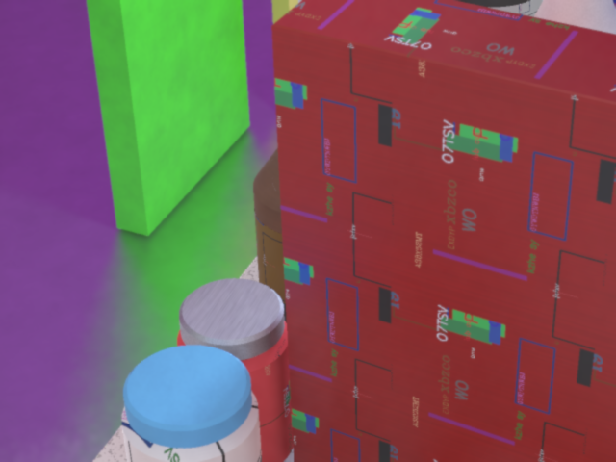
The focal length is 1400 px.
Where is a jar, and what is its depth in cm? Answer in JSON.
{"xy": [191, 408], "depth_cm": 67.0}
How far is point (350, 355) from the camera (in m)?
0.710
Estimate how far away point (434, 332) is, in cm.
67.2
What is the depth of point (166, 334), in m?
1.941
